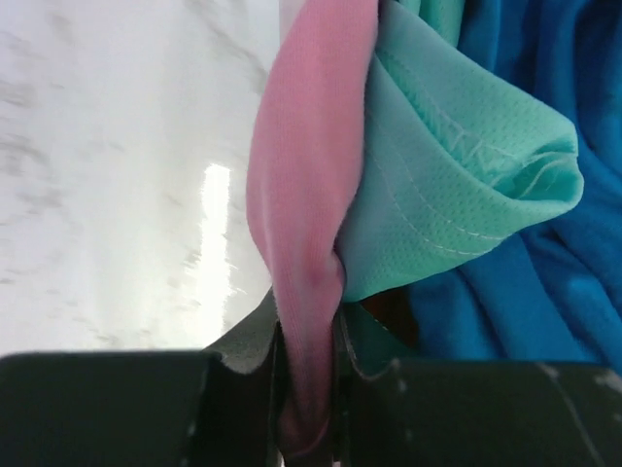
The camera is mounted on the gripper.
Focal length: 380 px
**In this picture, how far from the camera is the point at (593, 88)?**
approximately 19.5 cm

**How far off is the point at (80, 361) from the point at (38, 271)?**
approximately 26.1 cm

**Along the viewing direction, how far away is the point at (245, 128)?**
approximately 23.5 cm

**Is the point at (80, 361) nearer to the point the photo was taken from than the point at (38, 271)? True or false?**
true

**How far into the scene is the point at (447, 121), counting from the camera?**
approximately 11.2 cm

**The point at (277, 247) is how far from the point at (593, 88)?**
approximately 20.0 cm

